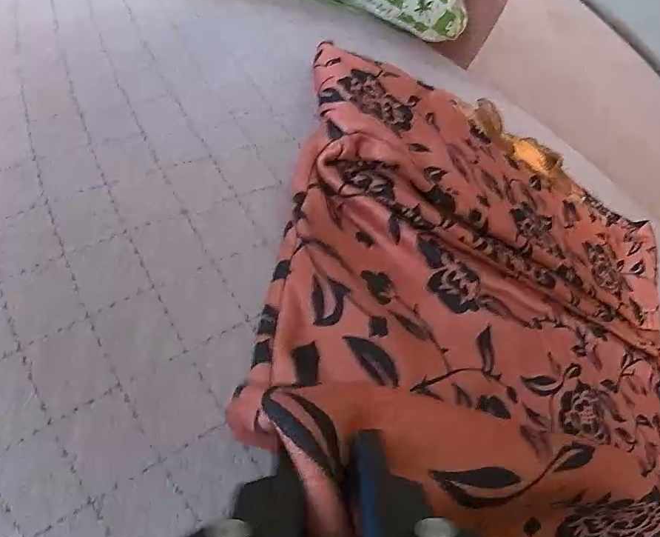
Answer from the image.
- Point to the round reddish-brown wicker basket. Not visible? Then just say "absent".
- absent
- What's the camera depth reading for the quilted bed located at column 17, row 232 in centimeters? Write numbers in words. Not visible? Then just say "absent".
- Nineteen centimetres.
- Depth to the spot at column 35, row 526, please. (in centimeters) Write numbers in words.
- Thirteen centimetres.
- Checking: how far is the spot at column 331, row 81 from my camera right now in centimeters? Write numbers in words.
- Thirty-three centimetres.
